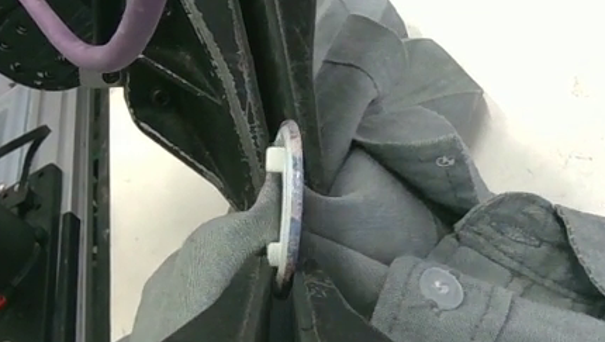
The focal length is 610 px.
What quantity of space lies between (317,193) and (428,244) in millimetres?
43

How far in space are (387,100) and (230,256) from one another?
93mm

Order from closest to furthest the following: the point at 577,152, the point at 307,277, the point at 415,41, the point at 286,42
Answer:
the point at 307,277 < the point at 286,42 < the point at 577,152 < the point at 415,41

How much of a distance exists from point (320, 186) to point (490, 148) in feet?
0.63

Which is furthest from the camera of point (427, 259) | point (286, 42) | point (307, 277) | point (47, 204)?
point (47, 204)

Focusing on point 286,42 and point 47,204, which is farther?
point 47,204

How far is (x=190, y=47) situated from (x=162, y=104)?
0.93 inches

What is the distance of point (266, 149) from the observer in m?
0.16

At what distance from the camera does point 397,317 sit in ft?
0.55

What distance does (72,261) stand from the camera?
1.455 feet

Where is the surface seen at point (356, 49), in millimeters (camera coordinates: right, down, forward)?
(18, -41, 209)

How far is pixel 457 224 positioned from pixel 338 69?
0.06 metres

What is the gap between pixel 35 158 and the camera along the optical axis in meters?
0.56

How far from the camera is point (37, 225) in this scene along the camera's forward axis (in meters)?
0.47

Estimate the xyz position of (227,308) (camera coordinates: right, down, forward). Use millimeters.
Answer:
(-13, 24, 107)

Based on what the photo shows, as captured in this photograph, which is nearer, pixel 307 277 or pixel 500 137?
pixel 307 277

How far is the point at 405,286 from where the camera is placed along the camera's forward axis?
0.17 metres

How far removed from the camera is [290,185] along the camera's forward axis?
151 millimetres

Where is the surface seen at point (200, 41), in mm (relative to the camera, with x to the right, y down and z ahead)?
(-30, -38, 181)

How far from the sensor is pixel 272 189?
155 millimetres

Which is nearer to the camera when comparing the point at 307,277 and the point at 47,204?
the point at 307,277

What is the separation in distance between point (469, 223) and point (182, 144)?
0.304 feet

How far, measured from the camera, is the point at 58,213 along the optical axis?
0.48 metres
